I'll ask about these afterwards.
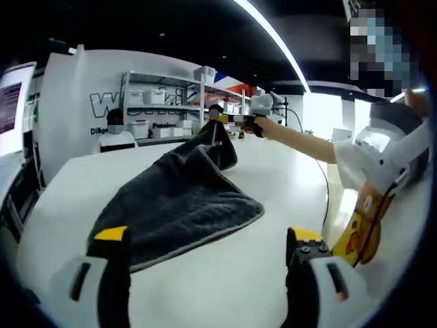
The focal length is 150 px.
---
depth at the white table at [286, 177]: 47.7 centimetres
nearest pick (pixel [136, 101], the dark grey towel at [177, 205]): The dark grey towel at [177, 205]
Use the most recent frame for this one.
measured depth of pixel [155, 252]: 15.2 centimetres
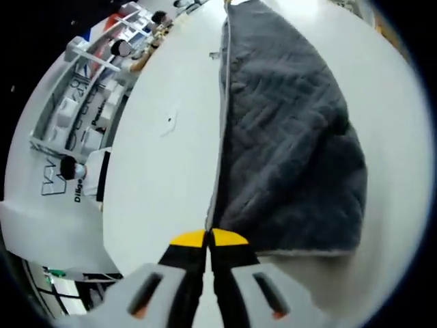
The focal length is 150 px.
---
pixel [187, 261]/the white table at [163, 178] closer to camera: Pixel [187, 261]
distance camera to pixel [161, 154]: 29.1 centimetres
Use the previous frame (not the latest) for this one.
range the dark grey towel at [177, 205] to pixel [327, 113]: 645.5 centimetres
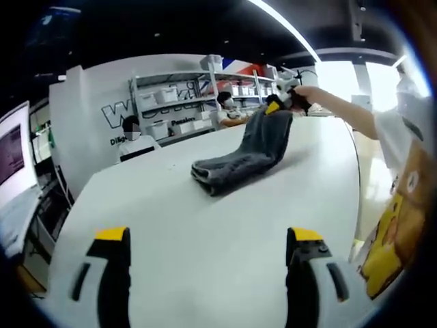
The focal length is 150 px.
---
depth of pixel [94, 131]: 175.7 centimetres
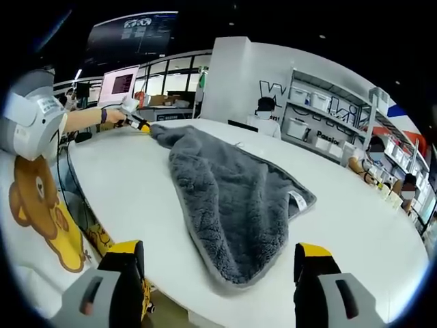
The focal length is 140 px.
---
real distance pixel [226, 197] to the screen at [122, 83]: 88.3 centimetres
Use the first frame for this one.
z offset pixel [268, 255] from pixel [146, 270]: 3.4 centimetres
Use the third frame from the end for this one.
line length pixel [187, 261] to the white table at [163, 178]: 21.5 centimetres
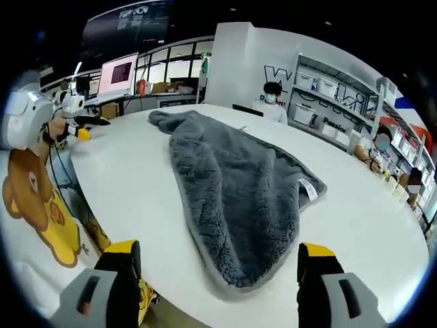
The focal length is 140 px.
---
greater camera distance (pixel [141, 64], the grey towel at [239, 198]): Pixel [141, 64]
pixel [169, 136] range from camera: 42.6 centimetres
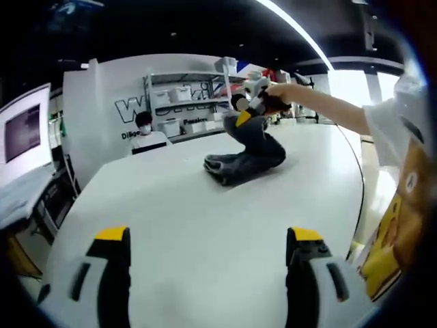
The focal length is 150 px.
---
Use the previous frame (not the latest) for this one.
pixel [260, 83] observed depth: 215.9 centimetres
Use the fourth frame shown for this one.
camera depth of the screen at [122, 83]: 57.2 centimetres
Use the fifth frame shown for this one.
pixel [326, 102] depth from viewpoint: 176.8 centimetres
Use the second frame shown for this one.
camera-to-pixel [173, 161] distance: 25.8 centimetres
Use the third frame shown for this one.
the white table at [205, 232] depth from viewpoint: 21.6 centimetres
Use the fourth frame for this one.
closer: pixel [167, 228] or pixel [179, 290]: Pixel [179, 290]
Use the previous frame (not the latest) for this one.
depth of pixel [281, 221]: 16.0 centimetres
